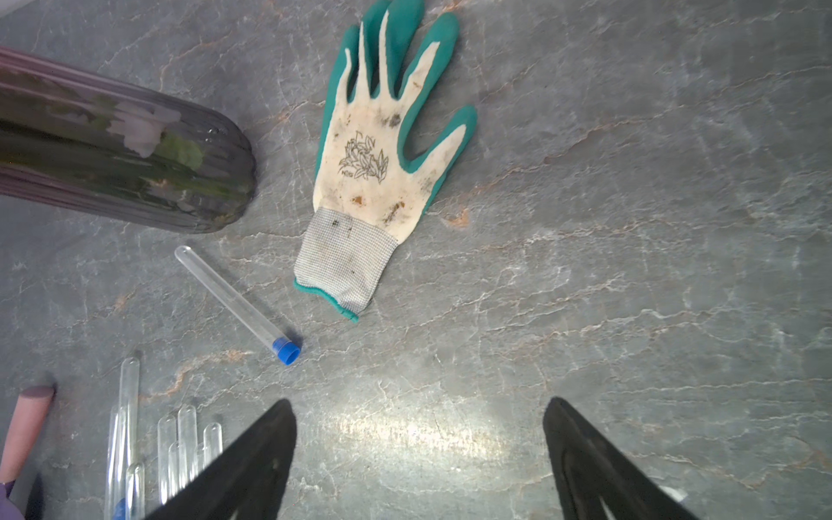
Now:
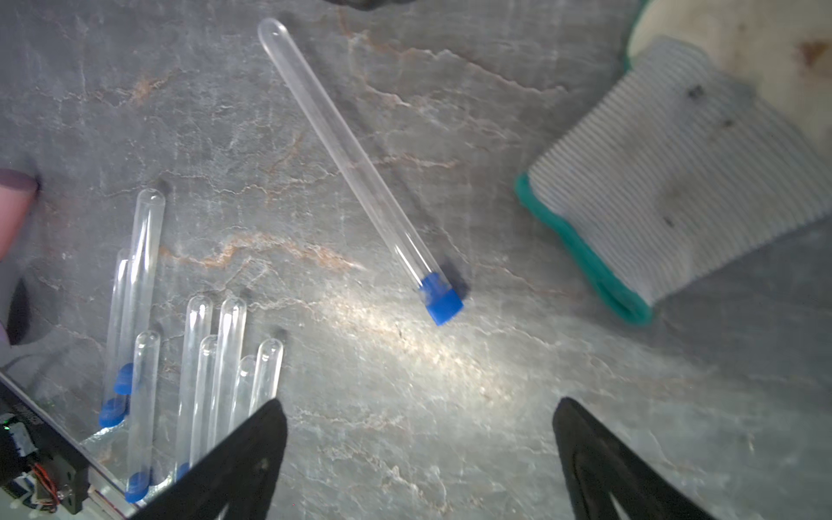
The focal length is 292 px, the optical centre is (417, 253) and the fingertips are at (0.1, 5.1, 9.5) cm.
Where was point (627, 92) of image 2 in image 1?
[312, 229]
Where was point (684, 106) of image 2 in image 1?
[334, 228]
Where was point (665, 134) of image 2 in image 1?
[332, 240]
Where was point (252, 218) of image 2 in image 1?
[190, 350]
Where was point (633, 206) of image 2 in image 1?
[336, 271]
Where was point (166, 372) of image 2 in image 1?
[151, 494]
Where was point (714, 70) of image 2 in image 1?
[337, 213]
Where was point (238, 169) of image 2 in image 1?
[178, 325]
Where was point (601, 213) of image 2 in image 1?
[325, 279]
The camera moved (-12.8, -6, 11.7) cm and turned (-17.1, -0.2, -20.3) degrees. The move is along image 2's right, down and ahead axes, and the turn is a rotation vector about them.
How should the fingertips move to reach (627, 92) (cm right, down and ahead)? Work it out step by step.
In image 1: (312, 229)
Lens distortion: small
With the camera's turn undone = (312, 229) rotated by (17.1, 0.2, 20.3) degrees = (336, 99)
Disparity in x = 336 - 627 = -291 px
Pixels from centre = 336 - 417 = -81 px
Depth = (focal length * move right - pixels from centre * move ahead) / disparity = (292 * (-12.8) - (-81) * 11.7) / (-291) = (-3737.6 - (-947.7)) / (-291) = -2789.9 / (-291) = 9.6 cm
Right of the camera ≈ 6.9 cm
Down from the camera ≈ -4.9 cm
Offset = (right, down, depth) - fingertips = (6.9, -4.9, 9.6) - (0.1, 5.1, 9.5) = (6.8, -10.0, 0.1) cm
Between the fingers? no
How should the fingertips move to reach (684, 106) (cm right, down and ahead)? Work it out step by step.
In image 1: (334, 228)
Lens distortion: small
With the camera's turn undone = (334, 228) rotated by (17.1, 0.2, 20.3) degrees = (359, 106)
Disparity in x = 359 - 684 = -325 px
Pixels from centre = 359 - 417 = -58 px
Depth = (focal length * move right - pixels from centre * move ahead) / disparity = (292 * (-12.8) - (-58) * 11.7) / (-325) = (-3737.6 - (-678.6)) / (-325) = -3059 / (-325) = 9.4 cm
Right of the camera ≈ 8.6 cm
Down from the camera ≈ -4.4 cm
Offset = (right, down, depth) - fingertips = (8.6, -4.4, 9.4) - (0.1, 5.1, 9.5) = (8.5, -9.5, -0.1) cm
Between the fingers? no
